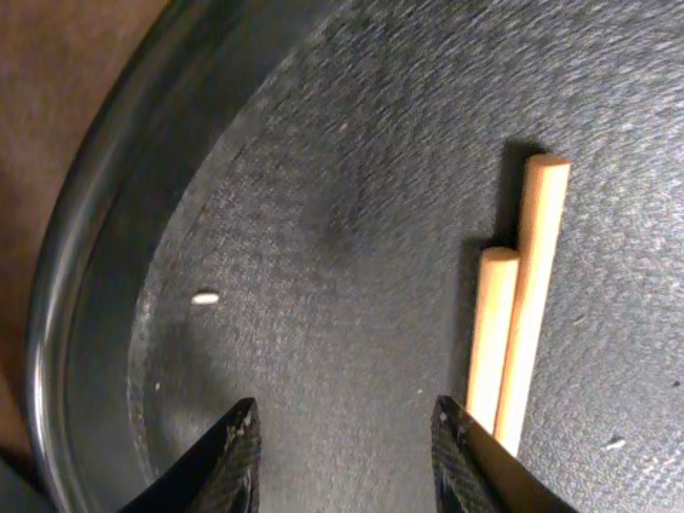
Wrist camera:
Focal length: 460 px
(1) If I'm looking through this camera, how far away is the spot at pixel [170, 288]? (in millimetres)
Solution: 107
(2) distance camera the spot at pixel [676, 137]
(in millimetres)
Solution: 89
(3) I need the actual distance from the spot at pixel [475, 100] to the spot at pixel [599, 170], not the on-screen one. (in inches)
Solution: 1.2
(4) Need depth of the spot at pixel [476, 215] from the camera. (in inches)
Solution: 3.9
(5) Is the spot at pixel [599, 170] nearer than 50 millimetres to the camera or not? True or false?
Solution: False.
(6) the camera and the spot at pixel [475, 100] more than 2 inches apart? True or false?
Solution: True.
